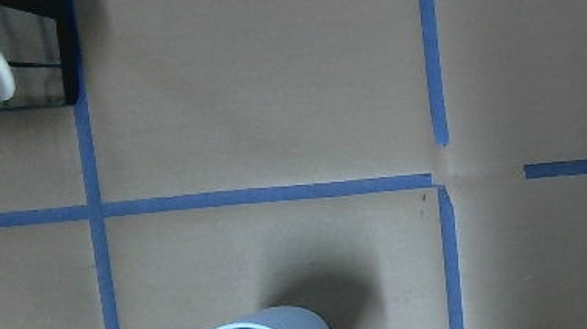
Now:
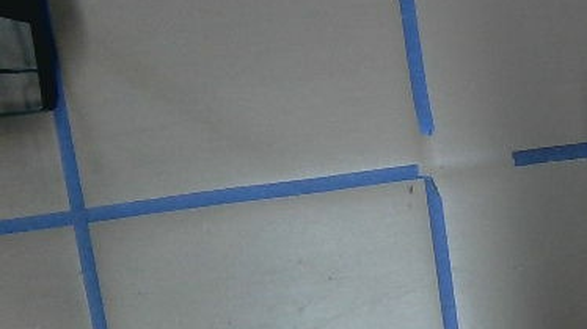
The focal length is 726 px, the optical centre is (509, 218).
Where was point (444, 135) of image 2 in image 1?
[458, 146]
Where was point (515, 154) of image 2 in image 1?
[526, 167]
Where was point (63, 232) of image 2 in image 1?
[78, 226]
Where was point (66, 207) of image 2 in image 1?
[83, 201]
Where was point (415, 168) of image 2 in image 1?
[428, 177]
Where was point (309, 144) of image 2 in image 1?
[327, 150]
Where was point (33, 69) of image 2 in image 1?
[56, 64]
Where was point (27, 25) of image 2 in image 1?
[52, 21]
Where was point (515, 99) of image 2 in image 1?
[529, 114]
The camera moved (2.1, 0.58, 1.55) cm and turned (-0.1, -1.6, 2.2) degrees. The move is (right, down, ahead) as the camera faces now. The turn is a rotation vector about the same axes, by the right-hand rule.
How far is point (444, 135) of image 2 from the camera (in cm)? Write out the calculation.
Match in image 1: (458, 146)
Lens distortion: small
Without the rotation = (458, 146) rotated by (0.1, 1.6, -2.2) degrees = (476, 146)
Shift in x = 476 - 444 = 32 px
Pixels from centre = 476 - 509 = -33 px
Depth = (focal length × move right - pixels from centre × move ahead) / shift = (726 × 2.1 - (-33) × 1.55) / 32 = (1524.6 - (-51.15)) / 32 = 1575.75 / 32 = 49.2 cm
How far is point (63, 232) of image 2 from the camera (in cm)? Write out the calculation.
Match in image 1: (78, 226)
Lens distortion: small
Without the rotation = (78, 226) rotated by (0.1, 1.6, -2.2) degrees = (106, 241)
Shift in x = 106 - 63 = 43 px
Pixels from centre = 106 - 509 = -403 px
Depth = (focal length × move right - pixels from centre × move ahead) / shift = (726 × 2.1 - (-403) × 1.55) / 43 = (1524.6 - (-624.65)) / 43 = 2149.25 / 43 = 50.0 cm
